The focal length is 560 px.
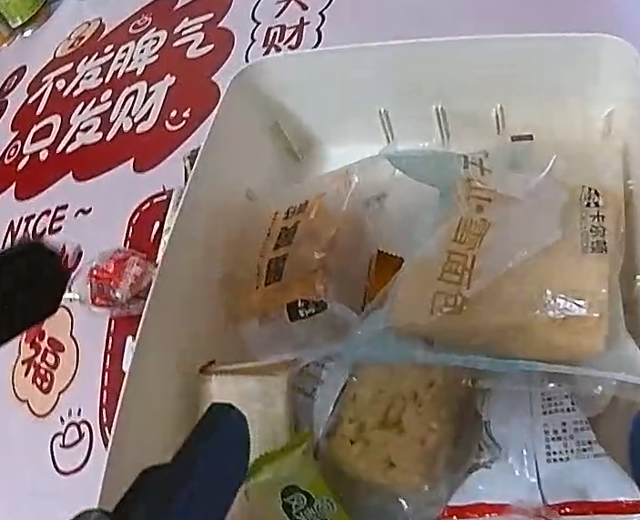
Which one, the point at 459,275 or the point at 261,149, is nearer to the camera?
the point at 459,275

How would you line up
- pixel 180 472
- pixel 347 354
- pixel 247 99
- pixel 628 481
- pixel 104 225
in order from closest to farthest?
pixel 180 472 < pixel 628 481 < pixel 347 354 < pixel 247 99 < pixel 104 225

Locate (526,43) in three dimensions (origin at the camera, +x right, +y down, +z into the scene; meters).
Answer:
(0.113, -0.124, 0.282)

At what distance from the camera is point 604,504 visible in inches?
7.52

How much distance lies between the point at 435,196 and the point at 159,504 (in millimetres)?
239

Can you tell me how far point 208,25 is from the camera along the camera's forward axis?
21.89 inches

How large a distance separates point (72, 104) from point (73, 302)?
0.890ft

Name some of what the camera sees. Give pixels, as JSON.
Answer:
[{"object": "small red-clear candy", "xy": [119, 275]}]

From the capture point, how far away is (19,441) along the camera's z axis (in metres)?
0.376

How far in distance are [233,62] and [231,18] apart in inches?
3.22

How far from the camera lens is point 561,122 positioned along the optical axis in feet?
1.049

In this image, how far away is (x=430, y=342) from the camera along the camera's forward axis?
230mm

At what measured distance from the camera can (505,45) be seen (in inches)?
11.31

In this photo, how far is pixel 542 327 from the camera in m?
0.216

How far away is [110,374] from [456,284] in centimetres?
26.2

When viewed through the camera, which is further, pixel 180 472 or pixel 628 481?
pixel 628 481

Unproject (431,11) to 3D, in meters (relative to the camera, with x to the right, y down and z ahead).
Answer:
(0.090, -0.220, 0.450)

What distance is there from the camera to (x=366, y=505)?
24.7cm
